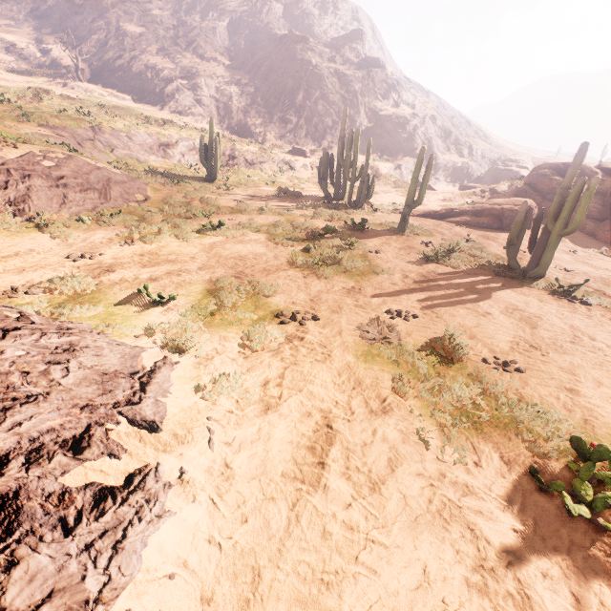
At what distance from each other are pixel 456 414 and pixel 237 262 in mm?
6776

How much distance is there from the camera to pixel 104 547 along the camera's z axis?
7.07 feet

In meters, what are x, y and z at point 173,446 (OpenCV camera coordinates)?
(-1.33, 1.41, 3.06)

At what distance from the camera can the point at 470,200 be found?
78.9ft

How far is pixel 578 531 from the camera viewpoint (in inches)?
116

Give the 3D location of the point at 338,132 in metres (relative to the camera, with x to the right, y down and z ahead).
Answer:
(5.03, -26.48, 46.69)

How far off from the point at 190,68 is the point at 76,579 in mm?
67354

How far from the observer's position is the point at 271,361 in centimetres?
484

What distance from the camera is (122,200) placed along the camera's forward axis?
43.7ft

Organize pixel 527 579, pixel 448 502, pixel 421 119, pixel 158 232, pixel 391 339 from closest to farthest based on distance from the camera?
pixel 527 579 < pixel 448 502 < pixel 391 339 < pixel 158 232 < pixel 421 119

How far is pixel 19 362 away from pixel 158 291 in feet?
13.3

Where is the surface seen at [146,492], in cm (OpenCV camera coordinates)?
(-135, 159, 260)

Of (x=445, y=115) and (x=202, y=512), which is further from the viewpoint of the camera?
(x=445, y=115)

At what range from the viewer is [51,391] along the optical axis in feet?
8.95

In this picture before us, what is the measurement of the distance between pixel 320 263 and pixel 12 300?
23.5 ft

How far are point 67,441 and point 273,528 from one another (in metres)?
1.86

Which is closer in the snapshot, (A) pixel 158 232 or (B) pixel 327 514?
(B) pixel 327 514

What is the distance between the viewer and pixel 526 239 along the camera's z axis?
1508 cm

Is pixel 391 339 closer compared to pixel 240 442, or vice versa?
pixel 240 442

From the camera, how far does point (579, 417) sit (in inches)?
171

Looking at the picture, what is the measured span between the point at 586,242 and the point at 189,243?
18.8m

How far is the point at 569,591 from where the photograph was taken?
253cm

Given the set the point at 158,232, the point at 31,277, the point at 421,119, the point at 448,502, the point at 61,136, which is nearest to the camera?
the point at 448,502
